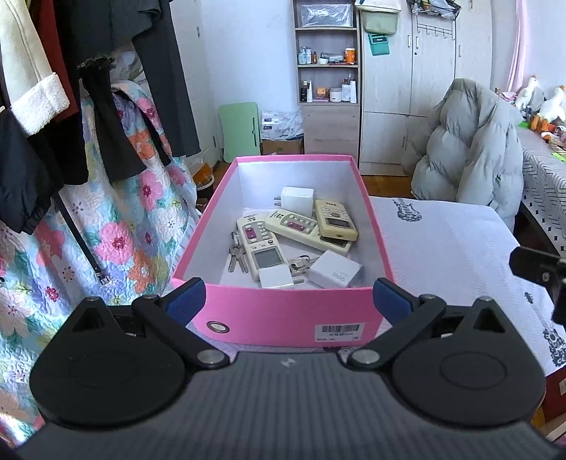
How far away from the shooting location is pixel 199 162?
5.294 ft

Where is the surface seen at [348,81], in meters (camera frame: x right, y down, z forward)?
(0.491, -1.049, 1.794)

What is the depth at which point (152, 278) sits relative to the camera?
0.907m

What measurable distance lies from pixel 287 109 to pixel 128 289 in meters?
1.939

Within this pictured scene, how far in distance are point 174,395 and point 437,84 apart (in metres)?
2.189

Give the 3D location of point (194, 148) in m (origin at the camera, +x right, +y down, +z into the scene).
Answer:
(-0.345, -0.265, 0.938)

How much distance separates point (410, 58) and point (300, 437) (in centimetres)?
208.7

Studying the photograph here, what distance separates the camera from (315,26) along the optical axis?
59.80 inches

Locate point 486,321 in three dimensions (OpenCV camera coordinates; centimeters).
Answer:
(6.9, 3.5, 6.5)

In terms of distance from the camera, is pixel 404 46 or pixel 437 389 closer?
pixel 437 389

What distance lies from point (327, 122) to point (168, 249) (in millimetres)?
1482

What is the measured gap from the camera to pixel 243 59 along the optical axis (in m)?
1.985

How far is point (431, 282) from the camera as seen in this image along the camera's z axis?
32.7 centimetres

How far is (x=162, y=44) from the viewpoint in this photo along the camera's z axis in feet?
2.346

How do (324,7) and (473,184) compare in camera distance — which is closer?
(473,184)

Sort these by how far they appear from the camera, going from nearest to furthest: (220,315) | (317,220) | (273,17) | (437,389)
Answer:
(437,389) < (220,315) < (317,220) < (273,17)

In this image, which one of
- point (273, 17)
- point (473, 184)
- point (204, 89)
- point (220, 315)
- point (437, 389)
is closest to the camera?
point (437, 389)

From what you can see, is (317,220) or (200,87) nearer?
(317,220)

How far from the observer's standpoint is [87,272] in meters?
0.650

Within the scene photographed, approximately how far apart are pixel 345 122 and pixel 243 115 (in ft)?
3.107

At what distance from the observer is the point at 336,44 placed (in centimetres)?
173.8

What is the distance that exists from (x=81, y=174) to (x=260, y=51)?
1.959 meters

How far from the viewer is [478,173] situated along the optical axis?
69.3 centimetres
